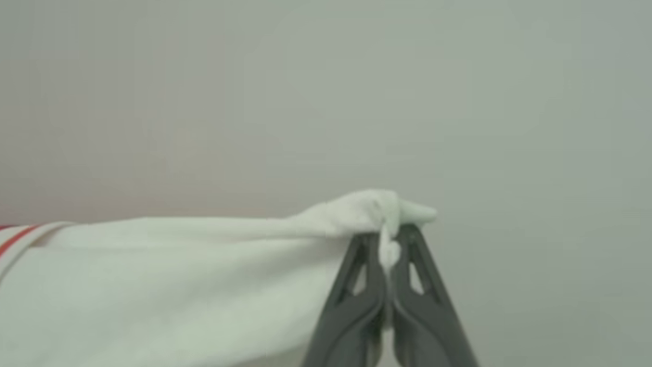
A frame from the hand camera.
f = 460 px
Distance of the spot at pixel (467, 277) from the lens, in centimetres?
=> 28.3 centimetres from the camera.
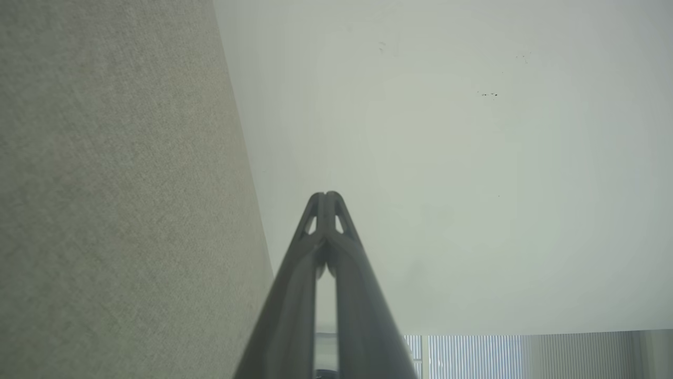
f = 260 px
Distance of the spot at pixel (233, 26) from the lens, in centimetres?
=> 50.1 centimetres from the camera.
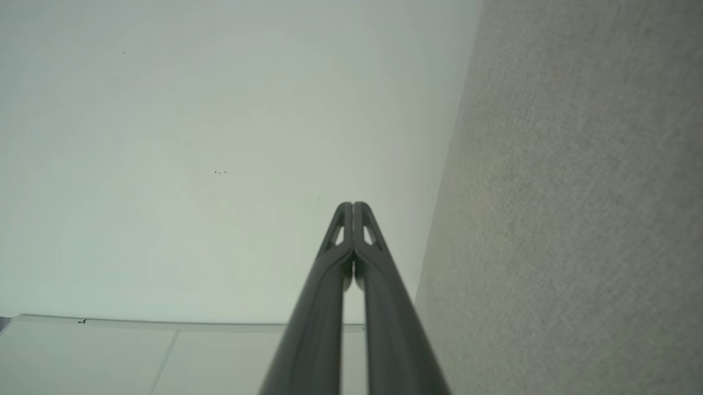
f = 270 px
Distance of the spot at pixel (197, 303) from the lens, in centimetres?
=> 102.5 centimetres from the camera.
